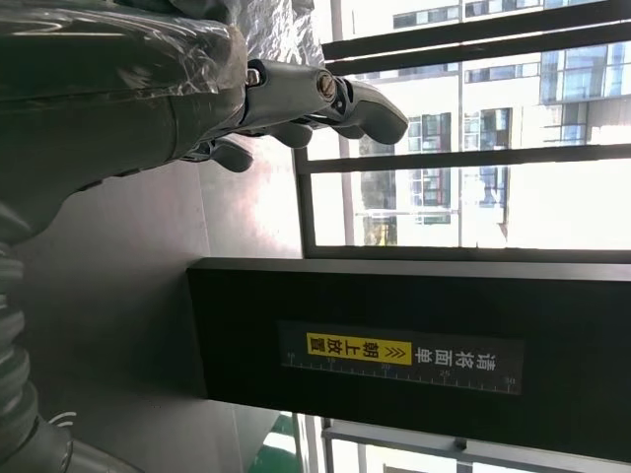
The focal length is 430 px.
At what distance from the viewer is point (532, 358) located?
1.060 ft

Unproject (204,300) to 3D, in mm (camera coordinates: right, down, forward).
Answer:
(-108, 62, 406)

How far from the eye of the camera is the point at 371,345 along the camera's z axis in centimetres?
36.0

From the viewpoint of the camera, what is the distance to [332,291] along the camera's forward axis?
14.18 inches

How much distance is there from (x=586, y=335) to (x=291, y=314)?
0.226 metres

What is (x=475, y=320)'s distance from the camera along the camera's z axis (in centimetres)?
33.0

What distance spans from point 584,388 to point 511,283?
9.5 cm

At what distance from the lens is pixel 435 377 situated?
35.0 centimetres

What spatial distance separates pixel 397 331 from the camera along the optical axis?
350mm

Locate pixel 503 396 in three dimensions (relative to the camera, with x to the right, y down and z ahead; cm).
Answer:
(14.7, 12.6, 33.6)

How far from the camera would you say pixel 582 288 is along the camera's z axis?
0.303 m

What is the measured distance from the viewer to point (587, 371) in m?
0.314

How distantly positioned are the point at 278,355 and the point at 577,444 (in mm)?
248

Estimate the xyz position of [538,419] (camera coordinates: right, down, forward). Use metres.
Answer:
(0.173, 0.142, 0.332)

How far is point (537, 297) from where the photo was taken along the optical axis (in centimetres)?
31.3

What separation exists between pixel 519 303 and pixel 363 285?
0.382ft

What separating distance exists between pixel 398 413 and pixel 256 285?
0.167m

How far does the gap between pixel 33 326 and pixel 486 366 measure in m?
0.322
